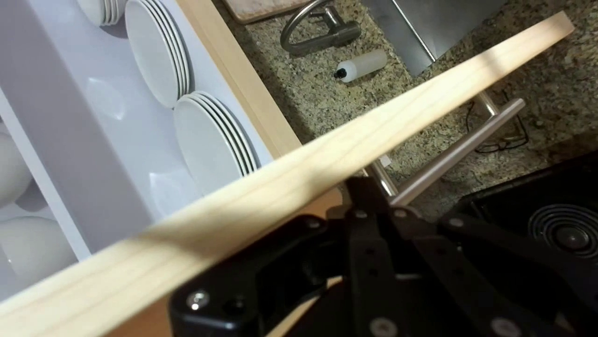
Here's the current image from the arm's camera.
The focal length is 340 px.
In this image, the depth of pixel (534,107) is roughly 33.2 inches.
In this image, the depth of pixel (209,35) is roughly 24.1 inches.
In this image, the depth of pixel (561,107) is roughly 31.5 inches.
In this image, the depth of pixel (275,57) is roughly 39.9 inches.
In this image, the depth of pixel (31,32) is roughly 29.8 inches.
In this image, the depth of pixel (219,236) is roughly 4.2 inches.
